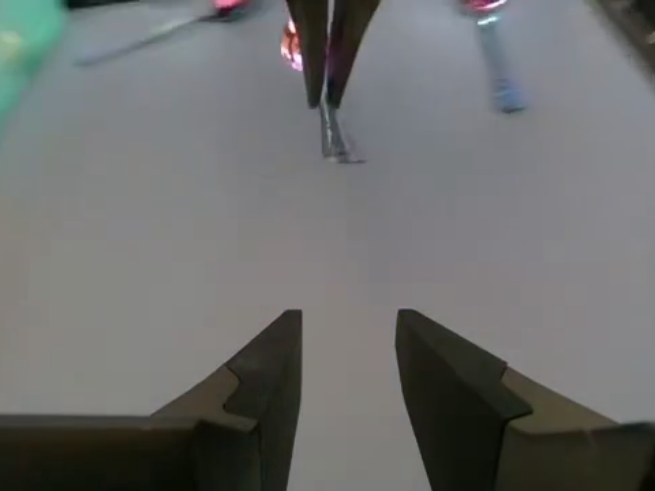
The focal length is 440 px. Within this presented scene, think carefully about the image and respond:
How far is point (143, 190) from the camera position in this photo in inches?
12.02

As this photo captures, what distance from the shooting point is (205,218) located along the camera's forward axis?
0.285 metres

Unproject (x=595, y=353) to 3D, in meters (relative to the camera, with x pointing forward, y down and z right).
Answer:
(0.213, 0.051, 0.127)

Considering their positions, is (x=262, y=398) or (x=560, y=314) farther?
(x=560, y=314)

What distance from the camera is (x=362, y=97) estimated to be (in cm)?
34.5

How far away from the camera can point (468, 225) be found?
10.42 inches

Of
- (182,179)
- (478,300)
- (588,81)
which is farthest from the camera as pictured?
(588,81)

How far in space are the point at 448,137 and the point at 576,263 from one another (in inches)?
4.73

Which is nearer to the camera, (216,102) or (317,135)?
(317,135)

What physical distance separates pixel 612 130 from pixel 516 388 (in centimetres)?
30.2

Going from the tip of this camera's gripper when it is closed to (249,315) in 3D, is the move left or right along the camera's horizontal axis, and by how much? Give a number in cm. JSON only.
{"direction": "left", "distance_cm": 4.8}

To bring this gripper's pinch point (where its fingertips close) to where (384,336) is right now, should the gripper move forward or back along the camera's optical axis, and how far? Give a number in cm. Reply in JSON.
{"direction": "forward", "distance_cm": 11.7}

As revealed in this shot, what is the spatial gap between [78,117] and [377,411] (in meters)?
0.338

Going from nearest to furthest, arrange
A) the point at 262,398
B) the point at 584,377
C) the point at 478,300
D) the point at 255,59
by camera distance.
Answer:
the point at 262,398 → the point at 584,377 → the point at 478,300 → the point at 255,59

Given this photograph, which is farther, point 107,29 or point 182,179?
point 107,29

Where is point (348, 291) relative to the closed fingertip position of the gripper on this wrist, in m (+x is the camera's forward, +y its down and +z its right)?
(0.135, 0.005, 0.006)

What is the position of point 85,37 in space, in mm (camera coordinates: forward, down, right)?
(445, -216, -251)

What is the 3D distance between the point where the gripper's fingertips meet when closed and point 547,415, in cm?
5.6

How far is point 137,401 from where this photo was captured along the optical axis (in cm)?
21.5

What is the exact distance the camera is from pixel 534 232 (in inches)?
10.18

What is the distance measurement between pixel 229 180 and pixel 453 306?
16.9 cm

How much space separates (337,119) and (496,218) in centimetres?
13.8

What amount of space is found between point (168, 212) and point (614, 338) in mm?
264

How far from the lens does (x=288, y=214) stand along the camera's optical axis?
0.281 m

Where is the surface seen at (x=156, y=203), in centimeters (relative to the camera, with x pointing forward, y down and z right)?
(29.7, -2.8, -11.7)

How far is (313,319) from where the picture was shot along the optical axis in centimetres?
23.6

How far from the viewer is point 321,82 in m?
0.252
